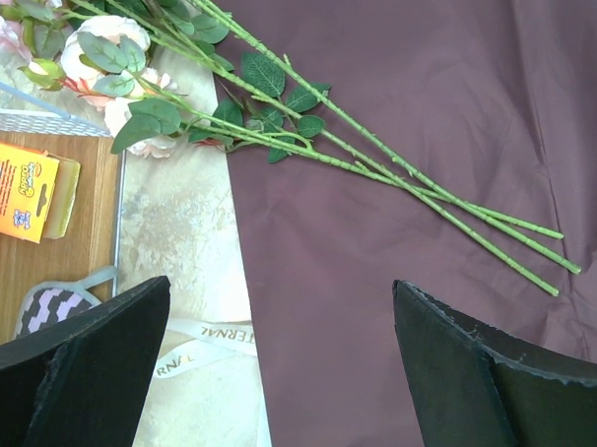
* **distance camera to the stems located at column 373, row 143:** 33.6 cm
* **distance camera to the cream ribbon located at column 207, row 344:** 34.5 cm
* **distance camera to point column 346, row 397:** 33.7 cm
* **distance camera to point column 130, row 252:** 36.4 cm
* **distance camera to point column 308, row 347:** 34.0 cm
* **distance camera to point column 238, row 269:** 35.2 cm
